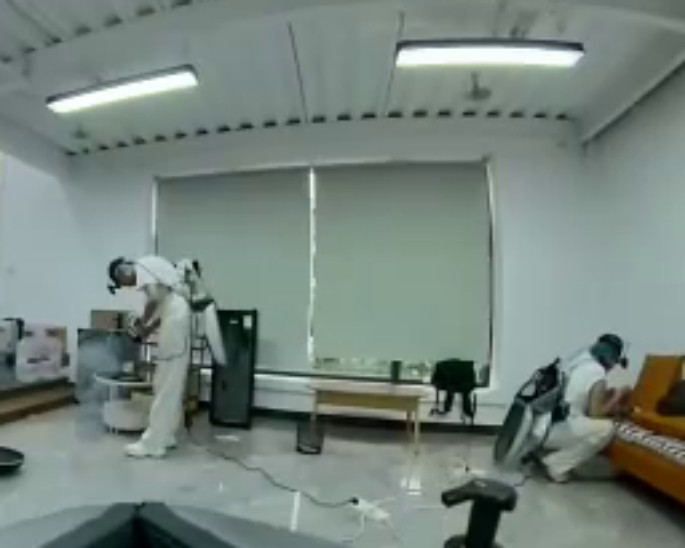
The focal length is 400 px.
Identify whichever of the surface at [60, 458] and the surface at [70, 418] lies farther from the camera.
the surface at [70, 418]
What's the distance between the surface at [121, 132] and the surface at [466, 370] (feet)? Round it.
~11 feet
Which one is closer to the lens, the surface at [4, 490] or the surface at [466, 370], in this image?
the surface at [4, 490]
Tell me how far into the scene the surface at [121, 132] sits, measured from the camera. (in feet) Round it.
~10 feet
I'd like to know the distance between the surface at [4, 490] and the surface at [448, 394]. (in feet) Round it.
~10 feet
